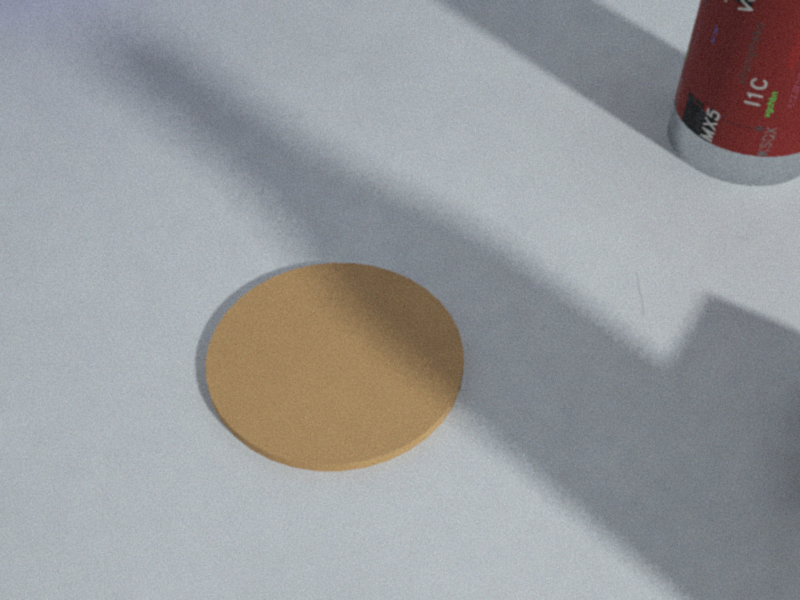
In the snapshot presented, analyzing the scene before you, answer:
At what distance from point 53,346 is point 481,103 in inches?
8.16

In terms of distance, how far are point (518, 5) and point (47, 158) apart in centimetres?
23.7

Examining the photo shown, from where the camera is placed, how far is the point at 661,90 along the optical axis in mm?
419

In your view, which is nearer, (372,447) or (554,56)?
(372,447)

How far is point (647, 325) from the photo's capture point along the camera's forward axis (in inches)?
12.83

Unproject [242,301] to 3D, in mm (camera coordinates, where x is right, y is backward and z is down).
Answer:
(-55, -327, 1)

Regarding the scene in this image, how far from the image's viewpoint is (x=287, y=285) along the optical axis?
0.332m

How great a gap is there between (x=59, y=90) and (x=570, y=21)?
0.242 meters

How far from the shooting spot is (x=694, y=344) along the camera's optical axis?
32.0 cm

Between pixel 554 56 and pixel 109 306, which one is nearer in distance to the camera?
pixel 109 306

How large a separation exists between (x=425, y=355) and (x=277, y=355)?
49 mm

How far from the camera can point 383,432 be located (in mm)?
291

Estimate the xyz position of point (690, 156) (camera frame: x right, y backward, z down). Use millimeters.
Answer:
(118, -381, -58)

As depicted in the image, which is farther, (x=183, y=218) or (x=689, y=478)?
(x=183, y=218)

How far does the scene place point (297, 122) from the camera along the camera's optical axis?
40.3 centimetres

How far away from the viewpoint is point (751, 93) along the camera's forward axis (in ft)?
1.136

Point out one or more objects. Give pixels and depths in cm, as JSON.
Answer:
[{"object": "coaster", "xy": [335, 366], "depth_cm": 30.8}]

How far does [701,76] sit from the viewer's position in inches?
14.14
